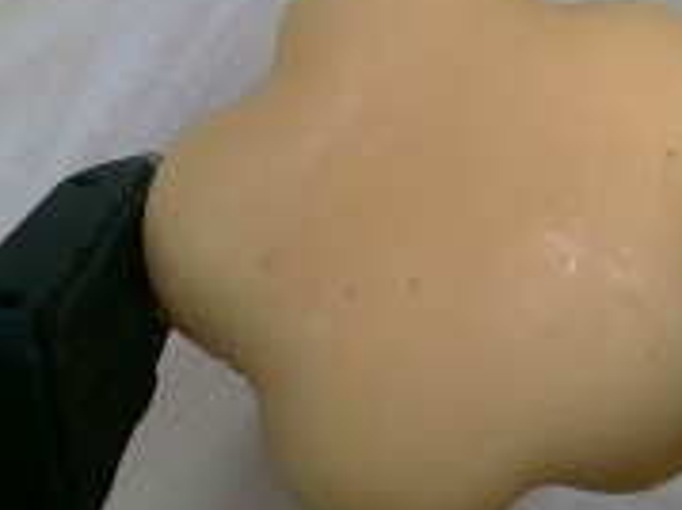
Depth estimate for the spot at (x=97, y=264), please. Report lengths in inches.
3.1 in
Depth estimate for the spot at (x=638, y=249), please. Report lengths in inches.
3.0 in
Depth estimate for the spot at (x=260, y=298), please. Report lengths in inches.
3.1 in
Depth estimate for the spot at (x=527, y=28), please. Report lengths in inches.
3.2 in
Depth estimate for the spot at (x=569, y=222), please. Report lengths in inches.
3.0 in
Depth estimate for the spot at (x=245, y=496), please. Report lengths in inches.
5.9 in
